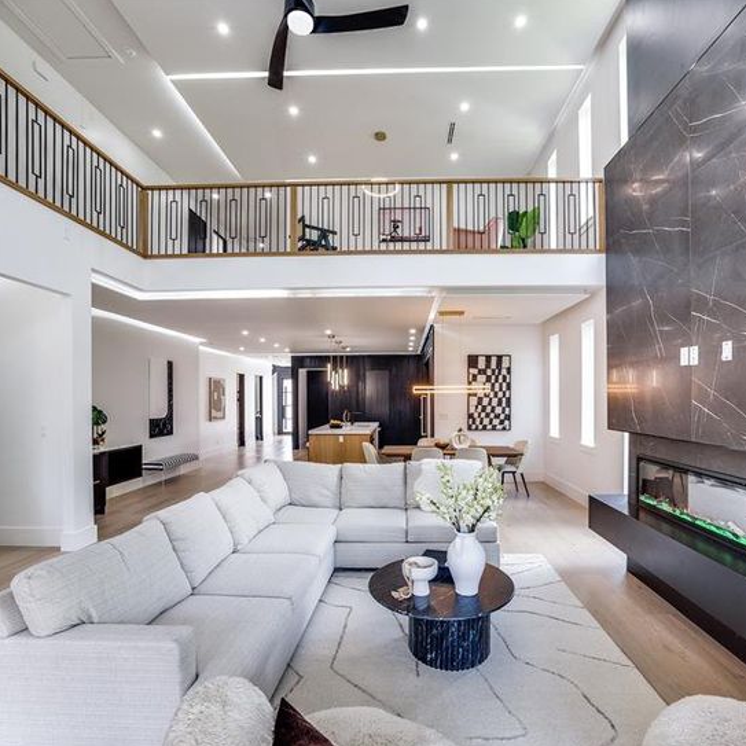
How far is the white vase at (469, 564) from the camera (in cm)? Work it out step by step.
Edge pixels: (466, 532), (466, 597)
Actual size: about 33.6 cm
Size in the image = 597 - 532 = 65 px
Focal length: about 500 px
Depth = focal length * actual size / size in the image = 500 * 33.6 / 65 = 258.5 cm
